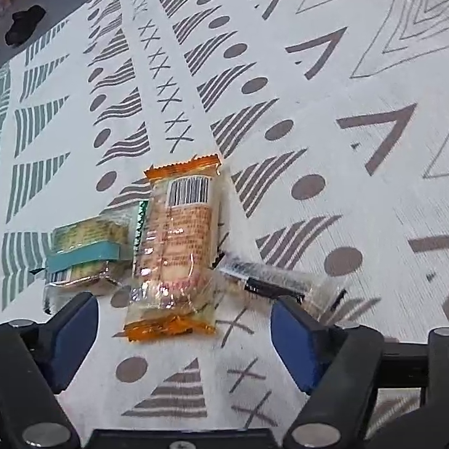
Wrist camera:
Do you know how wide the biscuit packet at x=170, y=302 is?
That'd be about 1.7 inches.
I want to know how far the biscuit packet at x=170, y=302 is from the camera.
About 8.6 inches.
